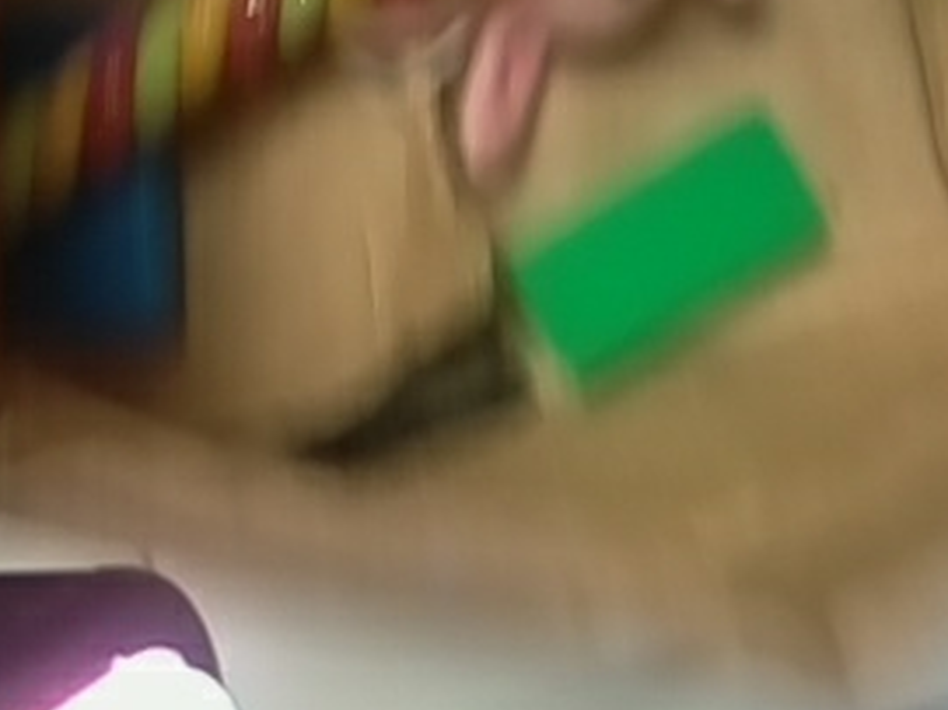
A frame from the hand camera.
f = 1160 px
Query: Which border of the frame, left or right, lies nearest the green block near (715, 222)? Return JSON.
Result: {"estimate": "right"}
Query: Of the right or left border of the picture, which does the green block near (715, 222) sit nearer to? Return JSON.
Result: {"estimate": "right"}
